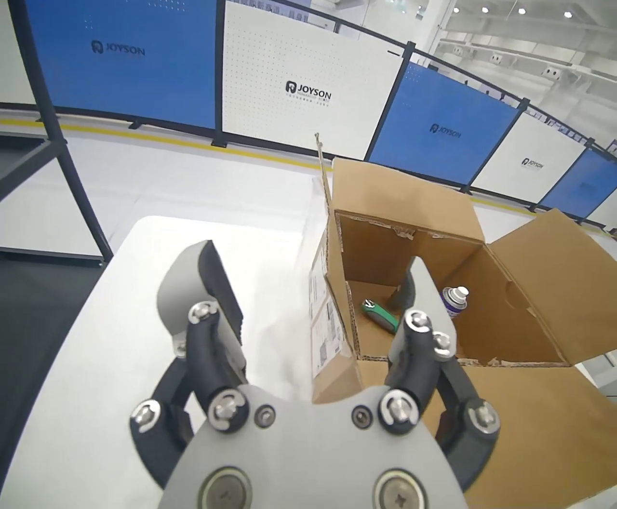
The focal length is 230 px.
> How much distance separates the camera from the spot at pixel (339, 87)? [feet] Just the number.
6.6
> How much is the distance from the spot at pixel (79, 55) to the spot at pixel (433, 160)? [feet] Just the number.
11.0
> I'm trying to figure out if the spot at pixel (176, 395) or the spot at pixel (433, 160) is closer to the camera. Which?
spot at pixel (176, 395)
